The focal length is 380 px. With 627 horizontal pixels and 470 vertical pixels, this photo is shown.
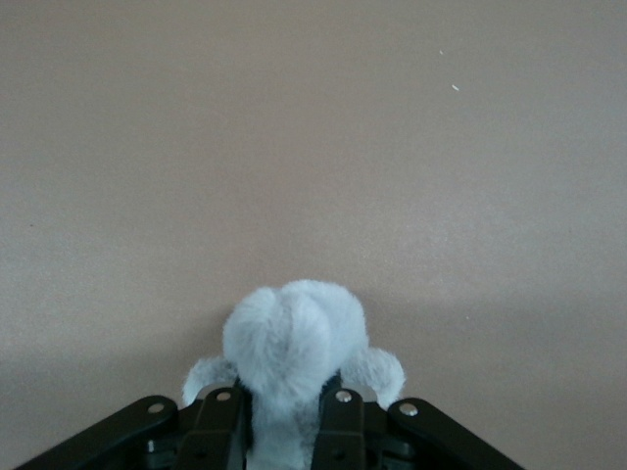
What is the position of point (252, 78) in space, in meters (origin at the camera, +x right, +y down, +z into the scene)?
(-0.037, -0.092, 0.217)

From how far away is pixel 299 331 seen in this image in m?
0.130

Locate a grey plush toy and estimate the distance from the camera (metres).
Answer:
(291,345), 0.128 metres

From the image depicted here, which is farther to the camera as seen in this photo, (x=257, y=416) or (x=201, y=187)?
(x=201, y=187)

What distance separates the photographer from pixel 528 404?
198 millimetres

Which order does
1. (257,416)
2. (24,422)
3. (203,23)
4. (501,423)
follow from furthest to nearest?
(203,23)
(501,423)
(24,422)
(257,416)

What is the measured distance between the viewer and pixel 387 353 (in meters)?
0.149

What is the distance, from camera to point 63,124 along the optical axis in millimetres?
200

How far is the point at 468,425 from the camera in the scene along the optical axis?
193mm

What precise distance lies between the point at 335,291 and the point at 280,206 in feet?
0.220

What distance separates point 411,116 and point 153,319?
18.1 centimetres

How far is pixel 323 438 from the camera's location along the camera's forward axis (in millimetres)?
94

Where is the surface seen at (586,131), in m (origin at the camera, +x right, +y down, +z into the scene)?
(0.168, -0.067, 0.235)

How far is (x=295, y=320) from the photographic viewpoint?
0.435 ft

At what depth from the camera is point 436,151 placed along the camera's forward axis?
0.220m

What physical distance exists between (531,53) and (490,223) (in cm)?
12.0

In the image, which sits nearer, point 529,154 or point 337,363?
point 337,363
